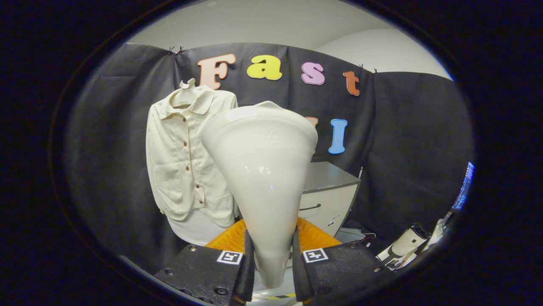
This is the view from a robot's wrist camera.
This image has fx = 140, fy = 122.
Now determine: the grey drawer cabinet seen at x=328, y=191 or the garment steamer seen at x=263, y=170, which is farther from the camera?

the grey drawer cabinet

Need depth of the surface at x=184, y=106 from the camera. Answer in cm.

35.6 cm

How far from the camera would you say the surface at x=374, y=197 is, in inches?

34.9 in

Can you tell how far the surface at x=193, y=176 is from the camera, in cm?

39.4 cm

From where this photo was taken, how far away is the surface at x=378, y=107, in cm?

78.5 cm

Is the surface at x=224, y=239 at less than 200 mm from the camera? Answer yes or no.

yes

